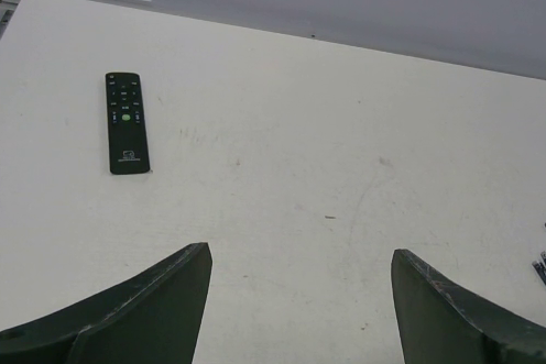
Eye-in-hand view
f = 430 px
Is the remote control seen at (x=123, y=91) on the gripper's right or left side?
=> Left.
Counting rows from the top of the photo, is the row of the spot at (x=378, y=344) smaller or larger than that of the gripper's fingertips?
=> Larger.
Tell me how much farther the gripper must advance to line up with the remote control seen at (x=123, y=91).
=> 34.3 centimetres.
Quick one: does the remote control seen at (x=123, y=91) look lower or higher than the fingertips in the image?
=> Higher.
